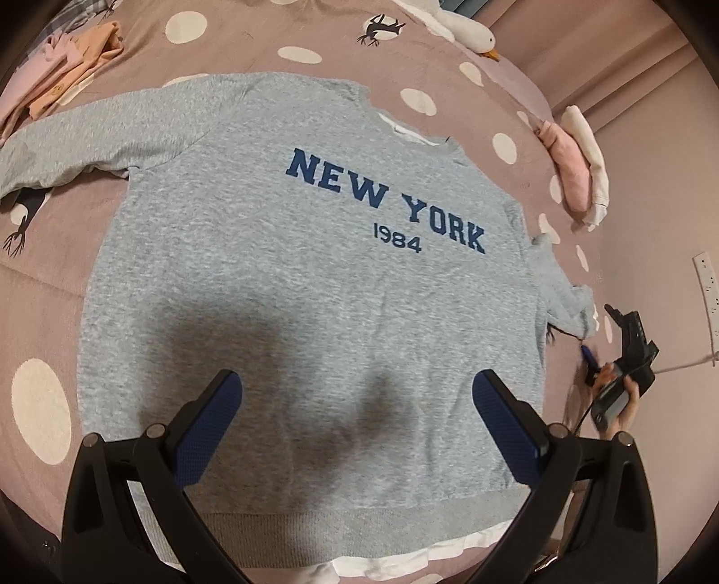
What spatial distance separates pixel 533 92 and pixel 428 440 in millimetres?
1212

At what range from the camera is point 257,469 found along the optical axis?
122 mm

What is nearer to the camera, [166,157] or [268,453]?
[268,453]

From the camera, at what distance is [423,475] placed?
0.163 metres

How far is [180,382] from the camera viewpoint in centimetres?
12.2

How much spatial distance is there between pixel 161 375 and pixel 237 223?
0.108 metres

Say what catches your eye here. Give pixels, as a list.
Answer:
- wall socket strip (707, 287)

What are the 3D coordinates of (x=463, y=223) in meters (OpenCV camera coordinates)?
(0.112, -0.077, 0.281)

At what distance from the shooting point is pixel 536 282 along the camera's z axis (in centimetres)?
29.9

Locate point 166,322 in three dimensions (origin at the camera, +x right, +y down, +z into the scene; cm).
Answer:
(-11.0, 1.6, 12.9)

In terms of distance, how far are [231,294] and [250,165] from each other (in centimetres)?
10.7

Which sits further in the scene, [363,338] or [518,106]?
[518,106]

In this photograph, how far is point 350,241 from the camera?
0.208 meters

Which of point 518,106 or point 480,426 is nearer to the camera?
point 480,426

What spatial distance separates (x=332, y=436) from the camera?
150 mm

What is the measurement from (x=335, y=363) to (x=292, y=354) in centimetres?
2.7

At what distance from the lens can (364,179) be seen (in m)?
0.239

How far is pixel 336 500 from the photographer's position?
0.132 metres
